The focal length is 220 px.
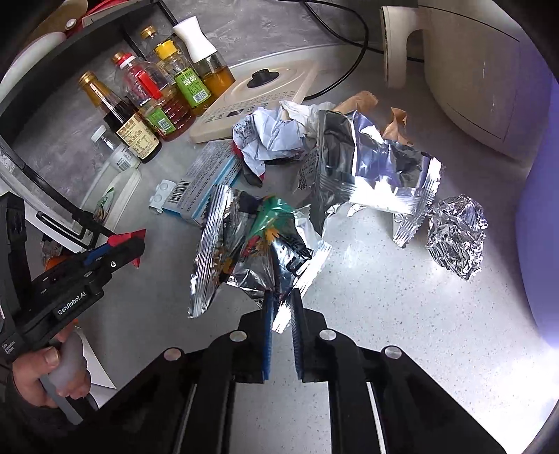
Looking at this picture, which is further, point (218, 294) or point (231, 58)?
point (231, 58)

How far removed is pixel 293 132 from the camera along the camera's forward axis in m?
0.171

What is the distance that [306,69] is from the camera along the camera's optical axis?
0.256m

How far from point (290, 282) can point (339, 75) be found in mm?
344

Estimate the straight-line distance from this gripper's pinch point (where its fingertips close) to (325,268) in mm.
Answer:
37

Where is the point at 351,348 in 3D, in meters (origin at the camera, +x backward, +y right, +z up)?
(-0.065, 0.025, -0.038)

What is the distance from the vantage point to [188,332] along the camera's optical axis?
15.4 centimetres

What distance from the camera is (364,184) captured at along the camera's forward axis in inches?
3.81

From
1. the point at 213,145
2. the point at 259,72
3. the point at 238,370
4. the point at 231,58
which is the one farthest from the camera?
the point at 231,58

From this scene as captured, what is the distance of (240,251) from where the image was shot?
11.2cm

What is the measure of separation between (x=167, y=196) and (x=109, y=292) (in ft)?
0.526

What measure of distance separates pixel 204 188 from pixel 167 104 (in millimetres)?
264

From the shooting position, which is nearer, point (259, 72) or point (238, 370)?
point (238, 370)

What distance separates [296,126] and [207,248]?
13.4cm

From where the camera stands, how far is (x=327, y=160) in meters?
0.103

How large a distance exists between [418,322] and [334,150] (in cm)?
11.0

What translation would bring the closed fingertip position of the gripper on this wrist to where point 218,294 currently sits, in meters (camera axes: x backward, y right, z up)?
(-0.032, -0.049, -0.007)

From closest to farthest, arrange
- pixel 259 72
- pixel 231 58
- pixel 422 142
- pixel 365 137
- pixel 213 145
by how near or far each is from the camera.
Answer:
pixel 365 137 < pixel 422 142 < pixel 213 145 < pixel 259 72 < pixel 231 58

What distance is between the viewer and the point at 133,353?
0.536 ft

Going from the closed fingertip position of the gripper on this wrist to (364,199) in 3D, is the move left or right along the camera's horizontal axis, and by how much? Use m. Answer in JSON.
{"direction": "right", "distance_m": 0.042}

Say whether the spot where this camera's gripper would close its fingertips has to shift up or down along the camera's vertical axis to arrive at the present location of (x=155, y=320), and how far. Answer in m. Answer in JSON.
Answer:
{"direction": "down", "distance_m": 0.042}

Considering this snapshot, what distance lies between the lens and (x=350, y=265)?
0.137 m

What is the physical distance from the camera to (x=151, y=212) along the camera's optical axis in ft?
0.846

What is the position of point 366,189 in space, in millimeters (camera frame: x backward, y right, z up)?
(-98, 43, 24)

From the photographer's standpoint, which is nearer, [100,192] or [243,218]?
[243,218]

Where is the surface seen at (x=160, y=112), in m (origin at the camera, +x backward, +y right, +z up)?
(-0.299, -0.219, 0.234)

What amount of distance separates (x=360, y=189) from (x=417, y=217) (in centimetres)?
4.1
